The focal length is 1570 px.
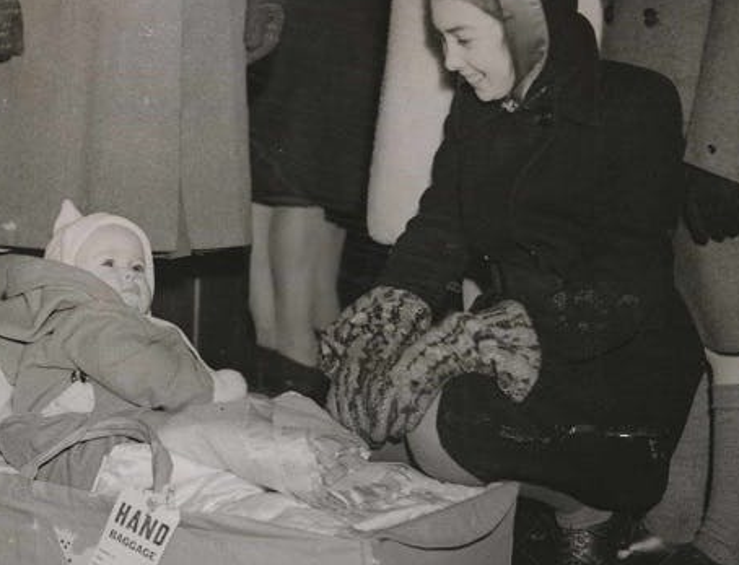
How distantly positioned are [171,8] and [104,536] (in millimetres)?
1297

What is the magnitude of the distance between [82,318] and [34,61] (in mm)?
785

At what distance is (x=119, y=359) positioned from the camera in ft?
9.42

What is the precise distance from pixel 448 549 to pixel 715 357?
84 cm

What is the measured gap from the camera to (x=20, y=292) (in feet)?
9.78

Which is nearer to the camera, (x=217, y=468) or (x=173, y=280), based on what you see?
(x=217, y=468)

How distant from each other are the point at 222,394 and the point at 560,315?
0.66 meters

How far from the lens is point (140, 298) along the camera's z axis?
308cm

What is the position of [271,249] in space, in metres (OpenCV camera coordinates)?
(-0.25, -0.08, 4.04)

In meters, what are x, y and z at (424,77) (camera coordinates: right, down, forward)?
(0.12, -0.44, 3.38)

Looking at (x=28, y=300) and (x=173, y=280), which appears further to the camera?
(x=173, y=280)

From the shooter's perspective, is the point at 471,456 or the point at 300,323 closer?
the point at 471,456

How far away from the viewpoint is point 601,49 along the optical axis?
10.4 feet

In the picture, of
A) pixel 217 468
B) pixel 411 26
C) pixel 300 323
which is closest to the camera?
pixel 217 468

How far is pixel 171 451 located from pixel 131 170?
92 cm

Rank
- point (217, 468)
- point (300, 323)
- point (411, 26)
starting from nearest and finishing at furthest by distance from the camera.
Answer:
1. point (217, 468)
2. point (411, 26)
3. point (300, 323)

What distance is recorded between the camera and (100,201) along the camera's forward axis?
347cm

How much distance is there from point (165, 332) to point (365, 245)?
110cm

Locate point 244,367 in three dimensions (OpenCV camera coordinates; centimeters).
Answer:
(-32, 22, 405)

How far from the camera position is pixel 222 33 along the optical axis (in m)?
3.51

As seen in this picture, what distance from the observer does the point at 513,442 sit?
2858 mm

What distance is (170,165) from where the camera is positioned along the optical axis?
349 cm

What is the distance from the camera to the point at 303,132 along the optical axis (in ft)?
12.8
